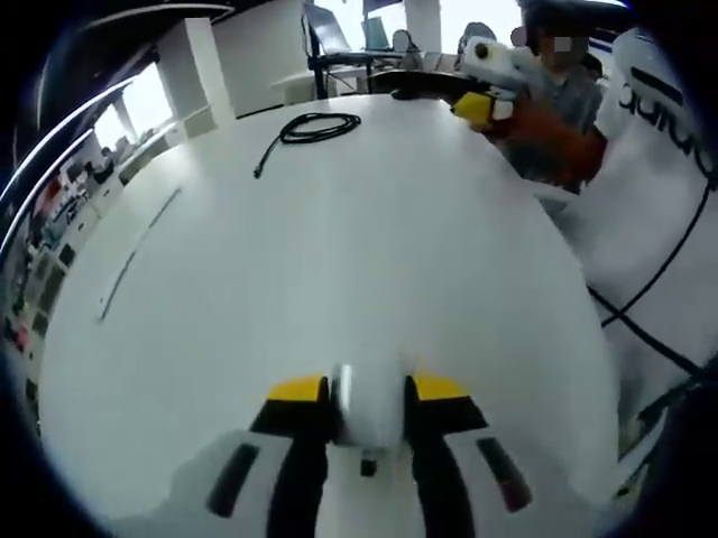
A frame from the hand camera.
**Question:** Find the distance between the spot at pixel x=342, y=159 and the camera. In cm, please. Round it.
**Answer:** About 30 cm.

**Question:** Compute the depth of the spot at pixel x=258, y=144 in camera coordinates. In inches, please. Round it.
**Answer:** Depth: 16 in.

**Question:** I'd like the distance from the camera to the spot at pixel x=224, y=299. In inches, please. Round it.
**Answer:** Estimated at 7 in.

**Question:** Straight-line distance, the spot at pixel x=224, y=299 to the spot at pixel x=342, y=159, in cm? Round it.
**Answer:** Around 23 cm, point to point.

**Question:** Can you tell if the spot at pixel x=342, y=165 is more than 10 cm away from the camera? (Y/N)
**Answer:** Y

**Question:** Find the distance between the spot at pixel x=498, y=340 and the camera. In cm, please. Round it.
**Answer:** I'd estimate 14 cm.

